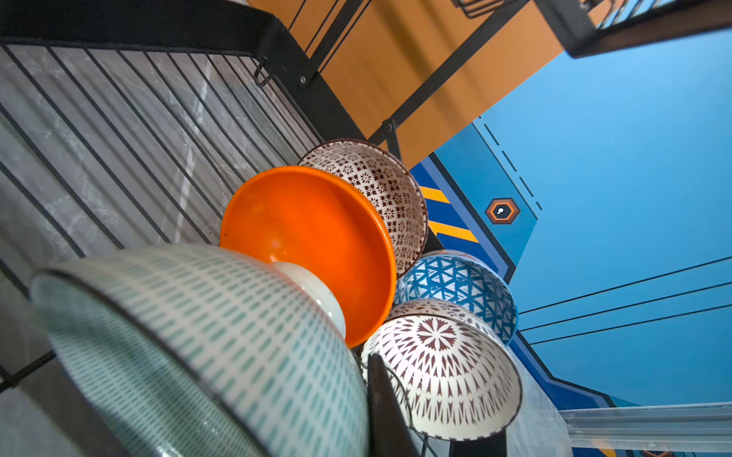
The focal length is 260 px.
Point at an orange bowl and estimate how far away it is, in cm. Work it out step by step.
Pixel: (298, 216)
Opposite edges: (244, 183), (393, 299)
Size in the image = sqrt((393 - 244)^2 + (299 - 183)^2) = 189 px
Real size: about 10.3 cm
Distance from the camera = focal length * real size / size in the image = 260 * 10.3 / 189 = 14.2 cm
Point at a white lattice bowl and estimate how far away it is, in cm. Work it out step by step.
Pixel: (352, 159)
Opposite edges: (330, 141), (424, 247)
Size in the image = sqrt((424 - 330)^2 + (247 - 141)^2) = 142 px
Real size: about 10.1 cm
Distance from the camera = focal length * real size / size in the image = 260 * 10.1 / 142 = 18.5 cm
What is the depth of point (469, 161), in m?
0.384
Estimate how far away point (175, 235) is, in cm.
17.5
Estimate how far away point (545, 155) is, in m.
0.344
